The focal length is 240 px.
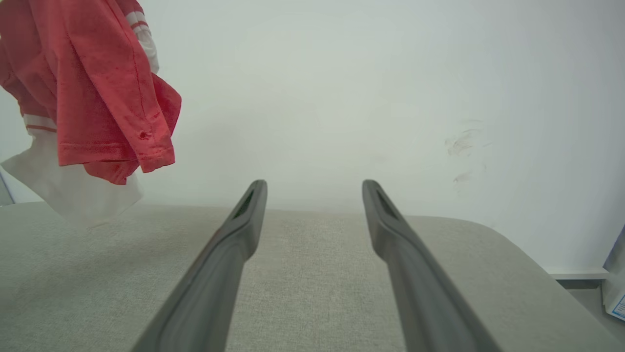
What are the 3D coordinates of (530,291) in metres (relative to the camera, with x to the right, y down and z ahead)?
(0.287, 0.153, 0.293)

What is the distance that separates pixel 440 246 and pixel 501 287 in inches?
3.66

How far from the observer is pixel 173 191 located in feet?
2.234

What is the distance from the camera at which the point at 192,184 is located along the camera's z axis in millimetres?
670

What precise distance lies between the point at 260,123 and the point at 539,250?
2.886ft

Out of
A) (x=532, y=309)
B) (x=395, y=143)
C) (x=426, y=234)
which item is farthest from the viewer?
(x=395, y=143)

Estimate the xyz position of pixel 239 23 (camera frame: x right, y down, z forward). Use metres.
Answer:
(-0.158, -0.337, 0.527)

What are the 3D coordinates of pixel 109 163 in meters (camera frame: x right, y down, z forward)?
(-0.204, -0.010, 0.236)

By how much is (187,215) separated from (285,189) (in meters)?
0.266

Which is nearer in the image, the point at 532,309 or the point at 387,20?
the point at 532,309

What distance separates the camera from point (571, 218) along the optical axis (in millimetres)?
629

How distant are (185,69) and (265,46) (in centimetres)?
20.4

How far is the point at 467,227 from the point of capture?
441 mm

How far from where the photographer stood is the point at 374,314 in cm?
25.5

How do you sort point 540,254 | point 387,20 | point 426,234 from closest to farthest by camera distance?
point 426,234, point 387,20, point 540,254

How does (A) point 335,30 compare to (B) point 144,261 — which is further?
(A) point 335,30

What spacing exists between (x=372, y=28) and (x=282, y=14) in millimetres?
200

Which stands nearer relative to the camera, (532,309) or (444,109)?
(532,309)

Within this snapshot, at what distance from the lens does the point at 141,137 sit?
224 millimetres

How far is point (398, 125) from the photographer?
22.72 inches

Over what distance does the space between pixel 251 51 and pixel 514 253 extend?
0.646 meters

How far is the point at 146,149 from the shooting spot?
0.227 metres

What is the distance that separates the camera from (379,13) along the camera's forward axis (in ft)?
1.648
